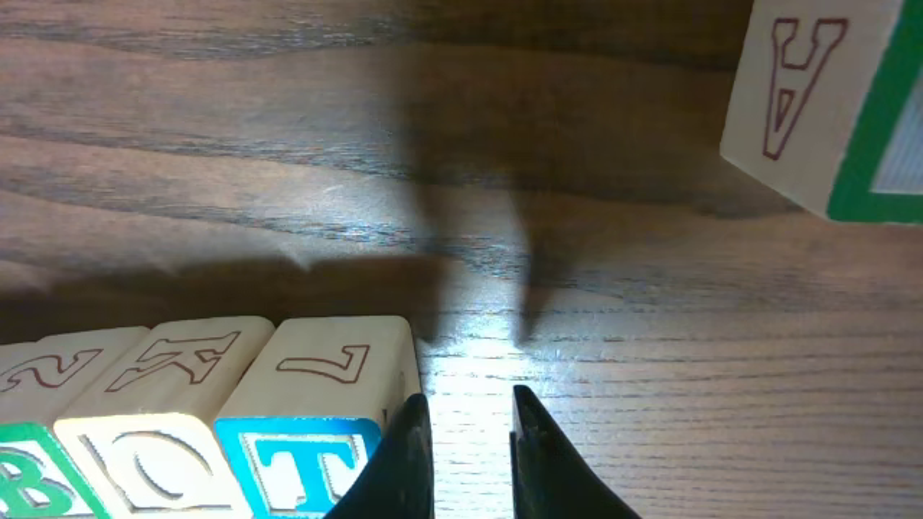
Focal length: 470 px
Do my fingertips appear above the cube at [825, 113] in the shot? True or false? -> False.
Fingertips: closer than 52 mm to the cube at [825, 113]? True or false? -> False
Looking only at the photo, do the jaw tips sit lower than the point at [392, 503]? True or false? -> False.
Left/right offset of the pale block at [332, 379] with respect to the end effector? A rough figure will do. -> Best guess: 0.02 m left.
